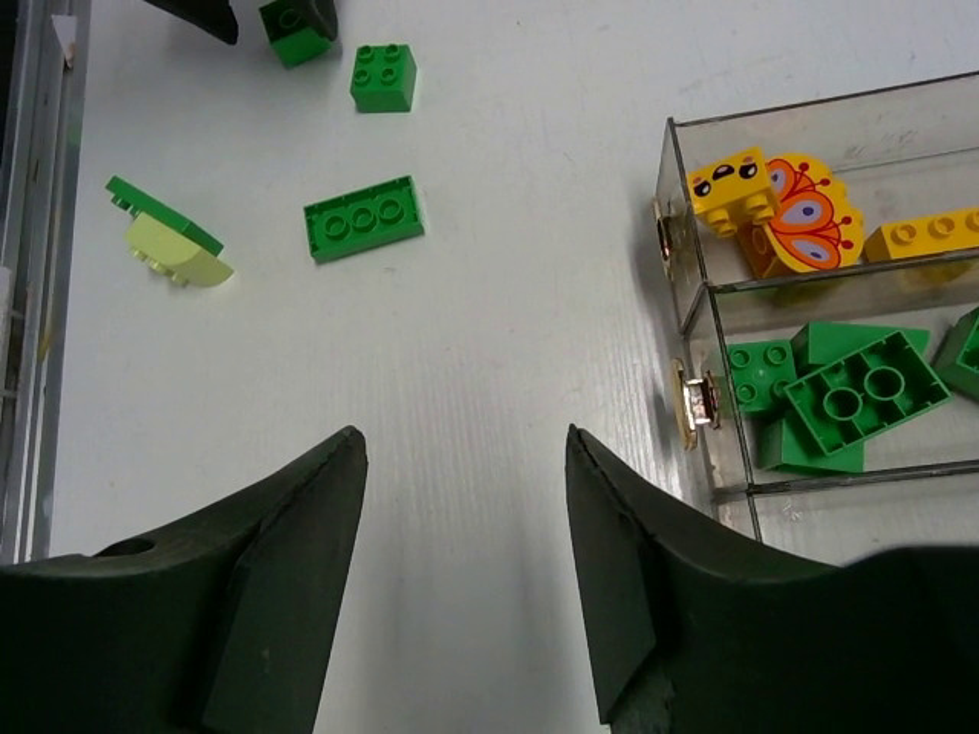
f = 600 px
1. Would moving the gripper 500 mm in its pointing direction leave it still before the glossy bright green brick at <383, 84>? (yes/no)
no
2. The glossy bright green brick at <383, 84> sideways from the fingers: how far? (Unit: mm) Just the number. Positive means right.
-57
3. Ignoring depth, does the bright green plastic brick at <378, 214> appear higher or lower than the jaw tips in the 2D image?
higher
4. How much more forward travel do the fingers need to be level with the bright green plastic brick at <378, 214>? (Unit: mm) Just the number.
199
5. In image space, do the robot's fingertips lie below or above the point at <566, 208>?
below
